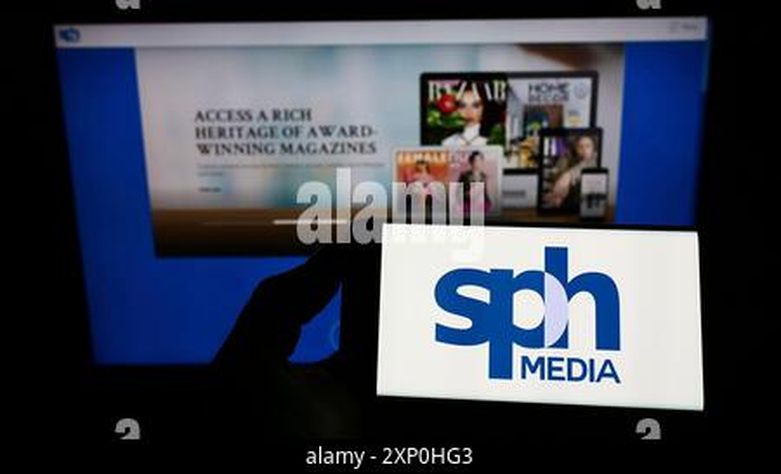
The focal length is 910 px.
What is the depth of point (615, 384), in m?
0.37
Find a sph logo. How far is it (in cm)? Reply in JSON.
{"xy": [545, 332], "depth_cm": 37.2}
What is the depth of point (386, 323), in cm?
37.6
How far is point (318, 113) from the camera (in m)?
0.47
